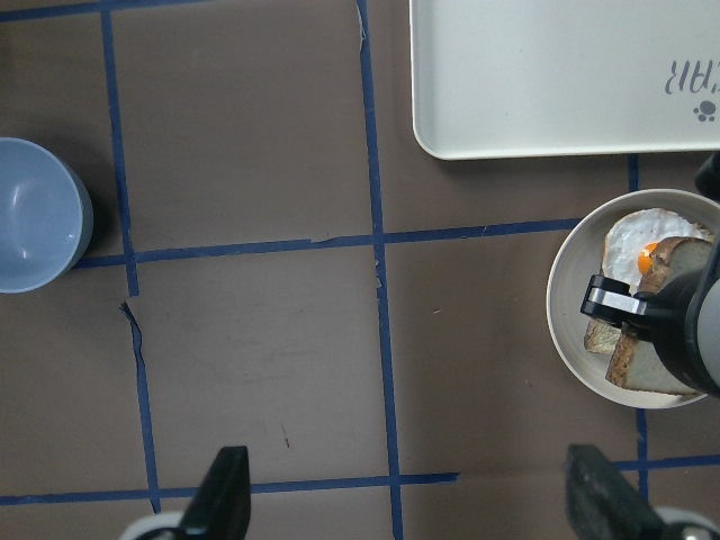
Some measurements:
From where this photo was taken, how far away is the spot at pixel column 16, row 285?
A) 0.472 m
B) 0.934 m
A

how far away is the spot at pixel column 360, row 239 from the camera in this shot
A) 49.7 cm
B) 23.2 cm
A

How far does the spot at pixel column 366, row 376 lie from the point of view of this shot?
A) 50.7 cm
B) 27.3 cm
A

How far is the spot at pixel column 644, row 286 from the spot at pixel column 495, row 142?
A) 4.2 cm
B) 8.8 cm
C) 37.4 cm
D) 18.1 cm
D

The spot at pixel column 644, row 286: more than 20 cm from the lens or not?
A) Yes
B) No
A

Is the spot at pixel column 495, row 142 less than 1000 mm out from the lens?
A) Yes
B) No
A

